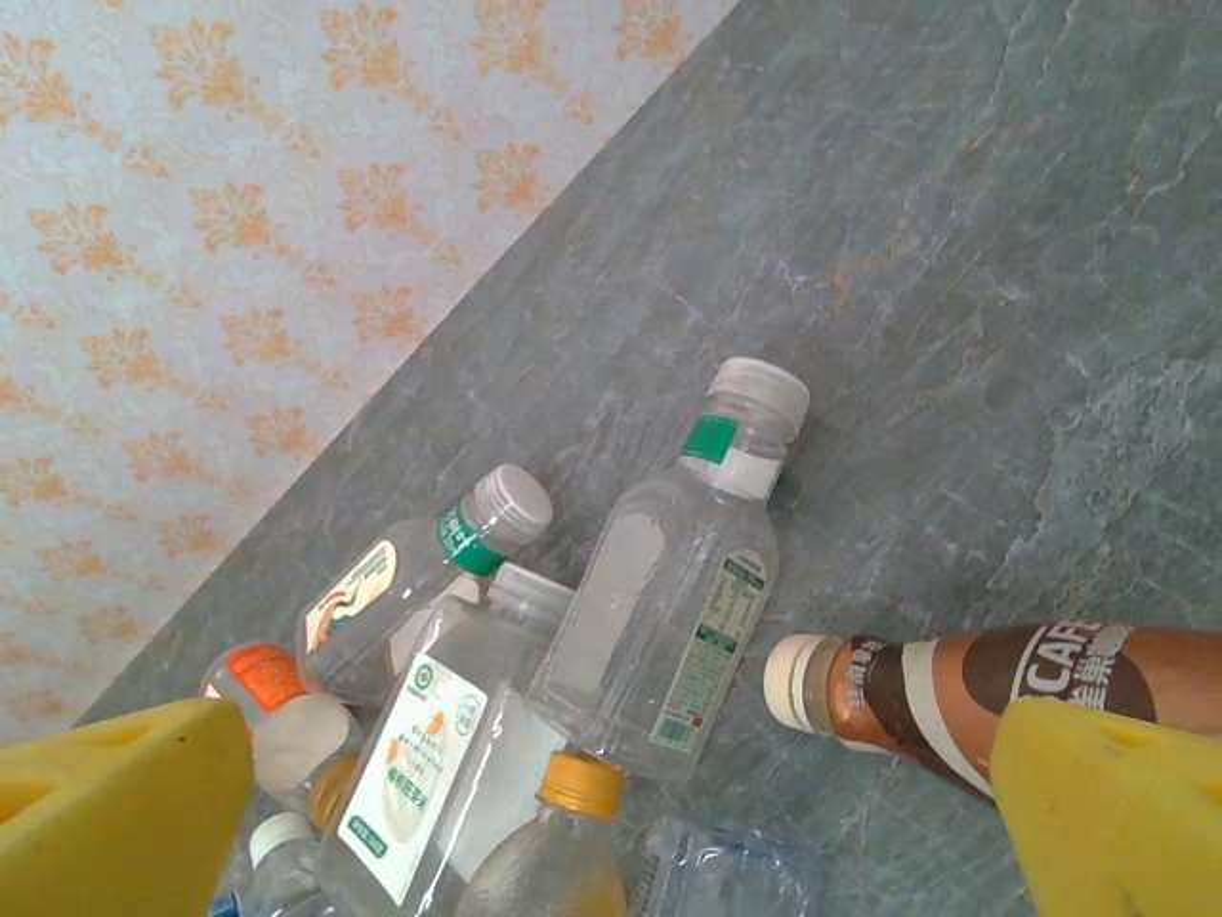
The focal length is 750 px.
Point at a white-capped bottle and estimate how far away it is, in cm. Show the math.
Pixel: (680, 574)
Edges: (599, 756), (776, 367)
Size in the image = sqrt((776 - 599)^2 + (756 - 367)^2) = 427 px
True size ≈ 16.0 cm
Distance = focal length * true size / size in the image = 750 * 16.0 / 427 = 28.1 cm
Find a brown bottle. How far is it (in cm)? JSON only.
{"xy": [927, 702], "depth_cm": 20.3}
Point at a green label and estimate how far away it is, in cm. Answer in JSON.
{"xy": [464, 549], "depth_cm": 37.5}
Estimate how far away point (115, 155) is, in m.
0.457
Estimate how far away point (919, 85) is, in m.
0.365
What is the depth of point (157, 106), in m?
0.447
